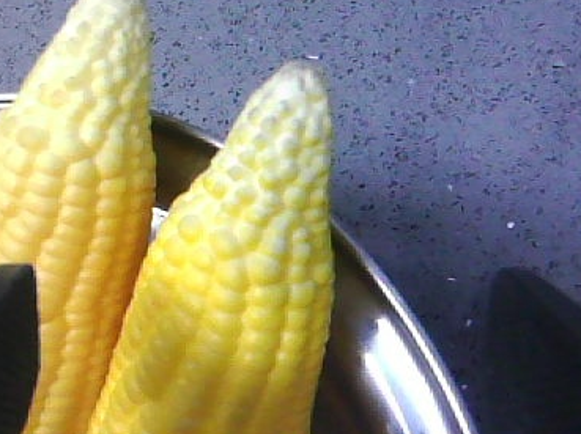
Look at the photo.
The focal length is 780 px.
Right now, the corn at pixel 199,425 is 4.2 centimeters from the gripper tips.
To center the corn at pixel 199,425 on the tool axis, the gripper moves 1.3 centimeters left and 3.5 centimeters down.
